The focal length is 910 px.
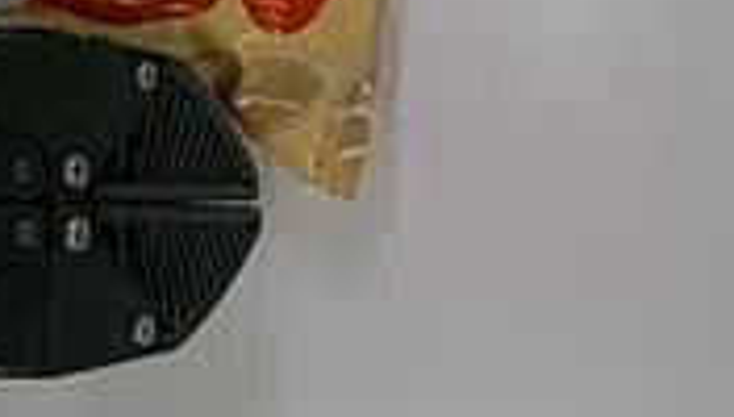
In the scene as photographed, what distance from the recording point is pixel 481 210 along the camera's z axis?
0.909ft

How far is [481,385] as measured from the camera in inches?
10.61

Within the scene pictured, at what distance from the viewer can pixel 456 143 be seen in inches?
10.86

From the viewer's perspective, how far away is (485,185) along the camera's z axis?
10.97 inches

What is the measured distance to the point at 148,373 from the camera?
23.0 cm

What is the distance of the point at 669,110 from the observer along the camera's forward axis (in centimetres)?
31.7

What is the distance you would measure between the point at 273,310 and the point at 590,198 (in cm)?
11.4

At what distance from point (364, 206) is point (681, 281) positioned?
0.410 feet

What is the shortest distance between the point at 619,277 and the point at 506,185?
2.10 inches

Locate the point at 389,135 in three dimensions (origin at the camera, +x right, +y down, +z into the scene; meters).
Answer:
(0.007, -0.021, 0.266)

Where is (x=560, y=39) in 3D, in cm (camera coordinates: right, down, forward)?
(6.5, -5.7, 29.8)

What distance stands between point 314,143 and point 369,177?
38mm

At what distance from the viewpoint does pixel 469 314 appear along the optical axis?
0.888ft

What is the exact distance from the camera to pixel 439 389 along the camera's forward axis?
0.263 meters

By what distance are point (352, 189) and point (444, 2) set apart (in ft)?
0.260

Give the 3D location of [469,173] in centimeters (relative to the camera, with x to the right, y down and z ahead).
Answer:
(3.2, -1.1, 27.7)

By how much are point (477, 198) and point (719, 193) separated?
10.8 cm

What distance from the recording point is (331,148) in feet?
0.754
